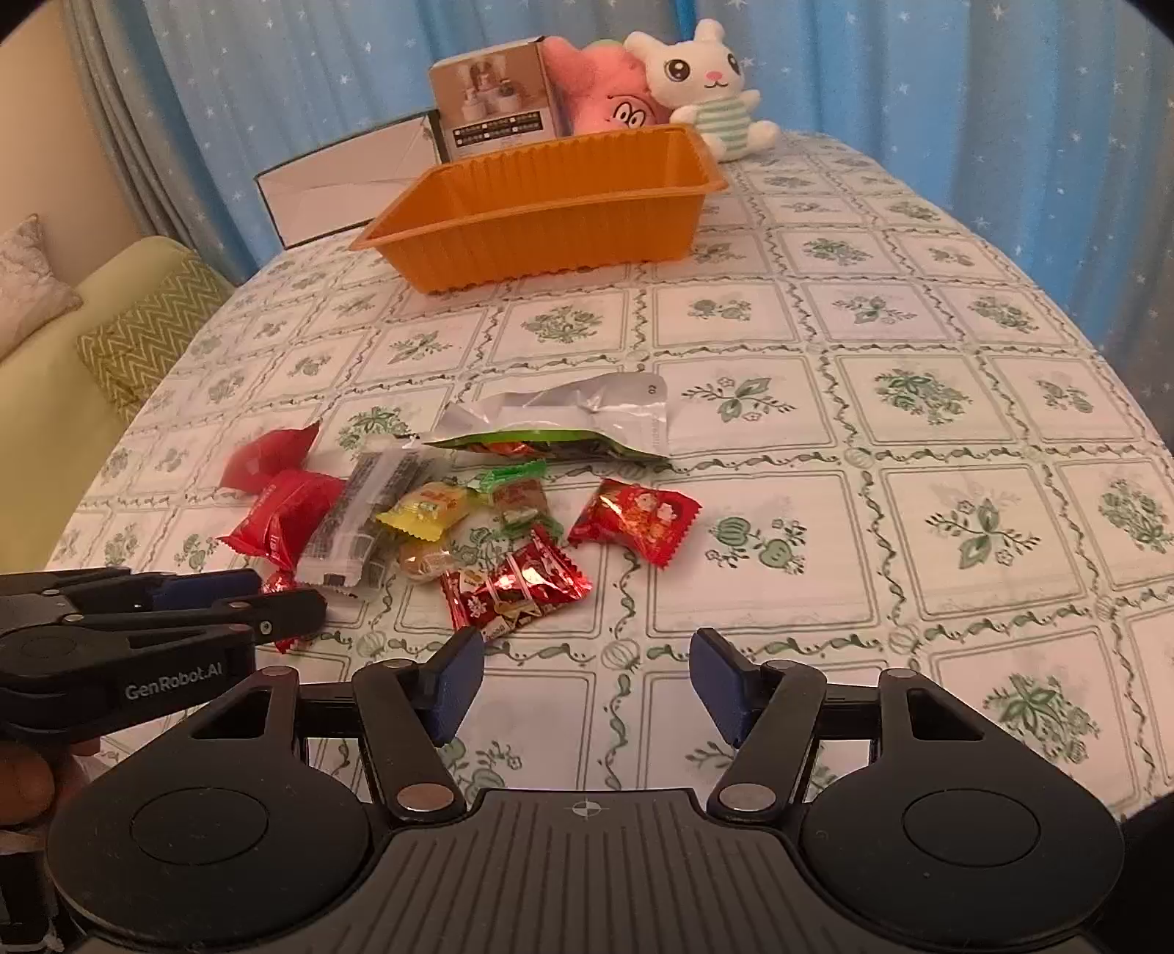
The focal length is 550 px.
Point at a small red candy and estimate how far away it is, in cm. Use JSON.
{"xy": [650, 521], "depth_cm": 20.2}
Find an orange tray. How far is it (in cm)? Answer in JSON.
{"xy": [593, 200], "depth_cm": 31.0}
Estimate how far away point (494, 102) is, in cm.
50.8
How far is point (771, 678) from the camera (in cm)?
9.2
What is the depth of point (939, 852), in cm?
4.1
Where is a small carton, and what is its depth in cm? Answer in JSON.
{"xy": [495, 97], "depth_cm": 50.3}
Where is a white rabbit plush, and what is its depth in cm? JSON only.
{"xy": [695, 78], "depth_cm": 45.1}
